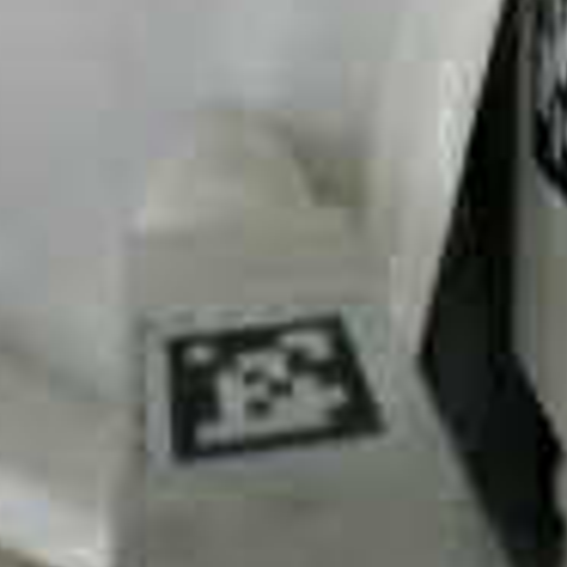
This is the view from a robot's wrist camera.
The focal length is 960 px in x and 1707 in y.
Query: Is the surface at (460, 228) in front of the surface at (64, 563), as seen from the camera? Answer yes or no.
Result: no
Query: Compute the norm of the vector from the surface at (545, 94) to the surface at (9, 222). Use centimeters.
Result: about 9 cm
Query: Which would the camera see as farther away: the surface at (484, 435) or the surface at (545, 94)?
Result: the surface at (484, 435)
Query: i need the depth for the surface at (57, 185)
Use centimeters.
Result: about 16 cm
Query: In this picture, how far from the camera is the surface at (9, 222)? Use centimeters.
Result: about 16 cm
